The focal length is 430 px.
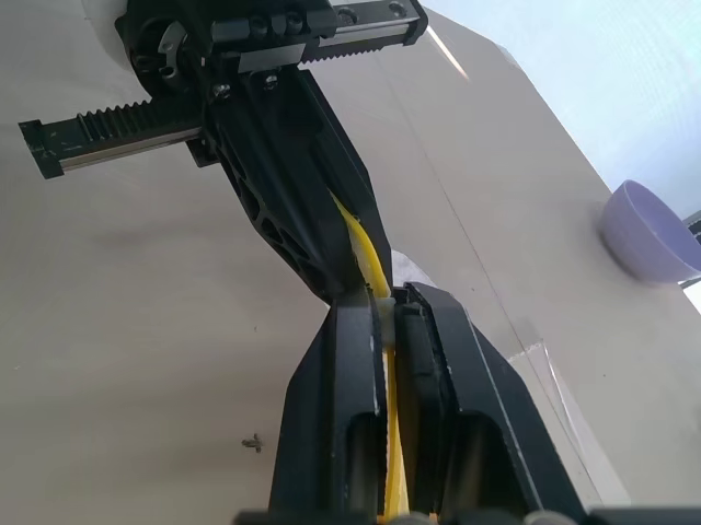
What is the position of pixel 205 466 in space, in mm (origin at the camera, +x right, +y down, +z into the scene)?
(-54, 78, 162)

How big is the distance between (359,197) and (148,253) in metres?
0.12

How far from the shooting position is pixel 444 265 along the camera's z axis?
1.029ft

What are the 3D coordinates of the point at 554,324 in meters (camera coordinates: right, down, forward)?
(0.167, 0.049, 0.345)

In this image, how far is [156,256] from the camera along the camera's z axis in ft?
0.65

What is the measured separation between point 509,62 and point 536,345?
2.027 feet

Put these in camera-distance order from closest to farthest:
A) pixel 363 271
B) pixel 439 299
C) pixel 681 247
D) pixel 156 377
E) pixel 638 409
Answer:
pixel 439 299, pixel 363 271, pixel 156 377, pixel 638 409, pixel 681 247

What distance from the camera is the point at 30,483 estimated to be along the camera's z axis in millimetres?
136

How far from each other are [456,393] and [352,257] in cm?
5.8

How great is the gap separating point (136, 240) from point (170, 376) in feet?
0.22

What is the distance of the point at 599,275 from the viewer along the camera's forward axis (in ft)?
1.45

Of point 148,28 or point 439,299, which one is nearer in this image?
point 439,299

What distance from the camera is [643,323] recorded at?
1.412 feet

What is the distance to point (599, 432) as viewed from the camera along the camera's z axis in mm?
298

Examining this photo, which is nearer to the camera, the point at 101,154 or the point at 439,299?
the point at 439,299

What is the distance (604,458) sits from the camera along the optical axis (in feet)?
0.93

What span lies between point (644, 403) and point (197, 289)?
361 millimetres

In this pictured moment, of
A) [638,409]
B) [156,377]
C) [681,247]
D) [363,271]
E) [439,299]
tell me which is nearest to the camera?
[439,299]

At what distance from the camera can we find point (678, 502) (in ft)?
0.98

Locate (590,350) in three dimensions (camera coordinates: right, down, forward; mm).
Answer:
(200, 72, 350)

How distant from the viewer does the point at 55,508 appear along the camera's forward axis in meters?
0.14

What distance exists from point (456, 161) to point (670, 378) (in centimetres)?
28.4

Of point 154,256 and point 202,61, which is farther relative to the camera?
point 154,256
